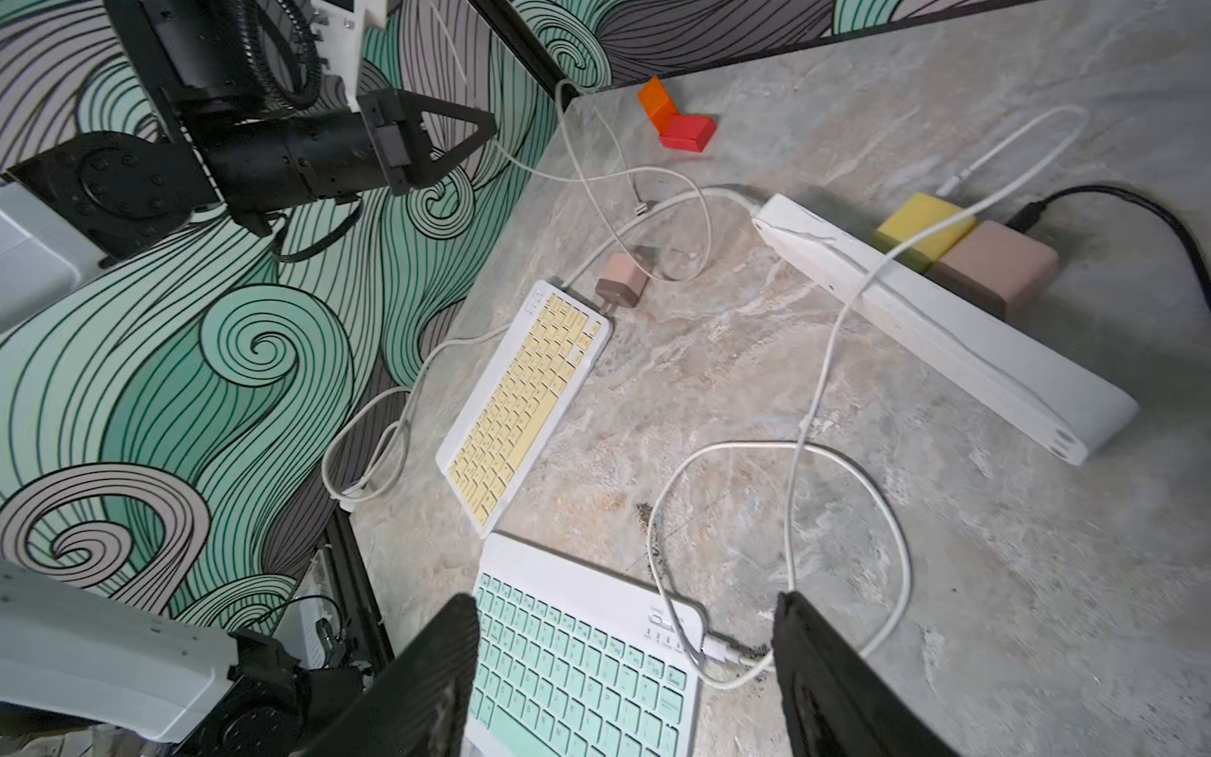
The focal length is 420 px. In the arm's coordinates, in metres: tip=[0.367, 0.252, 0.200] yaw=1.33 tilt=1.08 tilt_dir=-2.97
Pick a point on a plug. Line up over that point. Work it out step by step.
Plug: at (716, 649)
Going straight down, the gripper lands at: (835, 614)
Gap right in the picture: about -0.073 m
Gap up in the picture: about -0.019 m
Picture right, in the arm's axes = (cos(yaw), sin(yaw)) = (cos(1.33), sin(1.33)) = (0.238, 0.971)
Picture up, in the arm's axes = (-sin(yaw), cos(yaw)) = (-0.971, 0.238)
Move = gap right * picture right + gap up * picture up = -0.073 * (0.238, 0.971) + (-0.019) * (-0.971, 0.238) = (0.001, -0.075) m
Goal = tip + move = (0.367, 0.252) + (0.001, -0.075) = (0.368, 0.177) m
Distance to move = sqrt(0.001^2 + (-0.075)^2) = 0.075 m
Lined up before the move (within 0.02 m)? 0.075 >= 0.02, so no
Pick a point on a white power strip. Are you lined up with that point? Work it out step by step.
White power strip: at (944, 322)
Going straight down, the gripper lands at: (835, 614)
Gap right in the picture: about 0.088 m
Gap up in the picture: about 0.124 m
Picture right, in the arm's axes = (cos(yaw), sin(yaw)) = (cos(1.33), sin(1.33)) = (0.238, 0.971)
Picture up, in the arm's axes = (-sin(yaw), cos(yaw)) = (-0.971, 0.238)
Move = gap right * picture right + gap up * picture up = 0.088 * (0.238, 0.971) + 0.124 * (-0.971, 0.238) = (-0.099, 0.115) m
Goal = tip + move = (0.367, 0.252) + (-0.099, 0.115) = (0.268, 0.367) m
Distance to move = sqrt((-0.099)^2 + 0.115^2) = 0.152 m
Lined up (within 0.02 m)? 0.152 >= 0.02, so no
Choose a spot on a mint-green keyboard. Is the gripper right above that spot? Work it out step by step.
Mint-green keyboard: at (576, 662)
Going straight down, the gripper lands at: (835, 614)
Gap right in the picture: about -0.190 m
Gap up in the picture: about -0.032 m
Picture right, in the arm's axes = (cos(yaw), sin(yaw)) = (cos(1.33), sin(1.33)) = (0.238, 0.971)
Picture up, in the arm's axes = (-sin(yaw), cos(yaw)) = (-0.971, 0.238)
Move = gap right * picture right + gap up * picture up = -0.190 * (0.238, 0.971) + (-0.032) * (-0.971, 0.238) = (-0.014, -0.192) m
Goal = tip + move = (0.367, 0.252) + (-0.014, -0.192) = (0.353, 0.060) m
Distance to move = sqrt((-0.014)^2 + (-0.192)^2) = 0.193 m
Lined up (within 0.02 m)? 0.193 >= 0.02, so no
